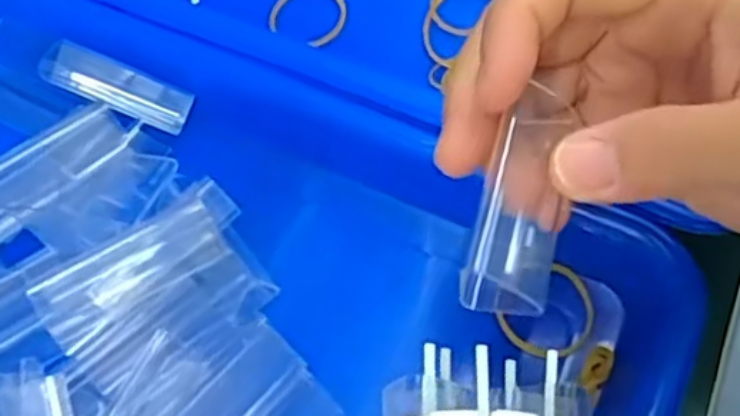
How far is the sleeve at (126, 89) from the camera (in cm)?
31.1
